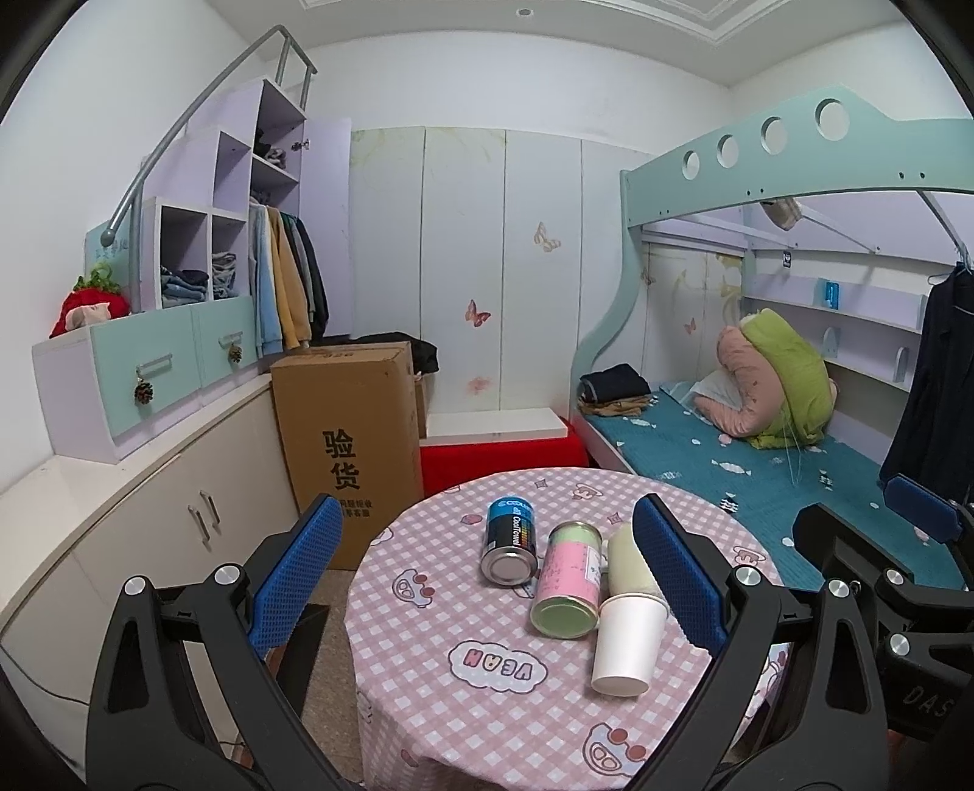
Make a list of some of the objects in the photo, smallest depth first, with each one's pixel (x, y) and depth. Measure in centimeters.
white paper cup: [631, 628], 26.9 cm
pink and green can: [565, 605], 31.0 cm
black and blue can: [509, 558], 38.9 cm
folded black clothing: [193, 277], 78.7 cm
brown cardboard box: [347, 416], 112.0 cm
green pillow: [808, 406], 115.1 cm
tan hanging jacket: [291, 299], 122.7 cm
pink pillow: [760, 388], 129.2 cm
black jacket: [319, 296], 150.7 cm
folded black clothing: [424, 353], 164.8 cm
folded black clothing: [620, 381], 171.9 cm

